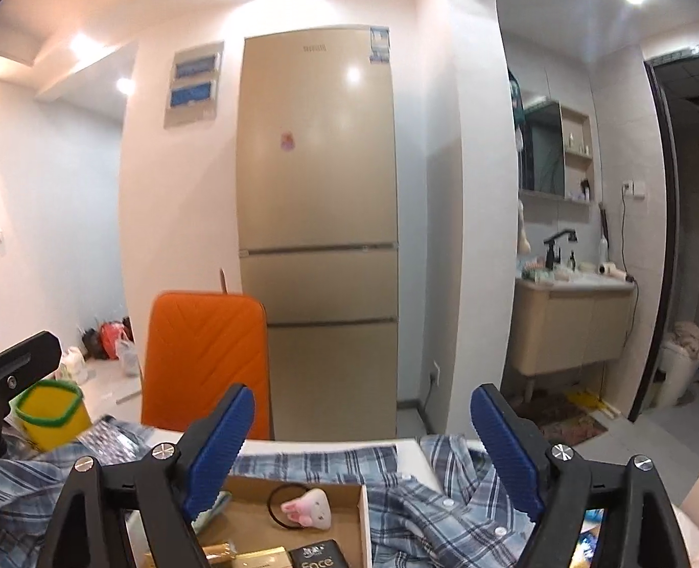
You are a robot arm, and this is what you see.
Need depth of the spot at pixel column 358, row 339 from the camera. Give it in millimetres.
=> 1036
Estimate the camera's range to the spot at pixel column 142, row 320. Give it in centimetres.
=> 151.1
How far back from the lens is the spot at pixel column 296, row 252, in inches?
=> 38.4
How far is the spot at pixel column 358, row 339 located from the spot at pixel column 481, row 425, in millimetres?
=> 945
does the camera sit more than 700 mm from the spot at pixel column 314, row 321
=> Yes.
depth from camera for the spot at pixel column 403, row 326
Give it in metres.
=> 1.577
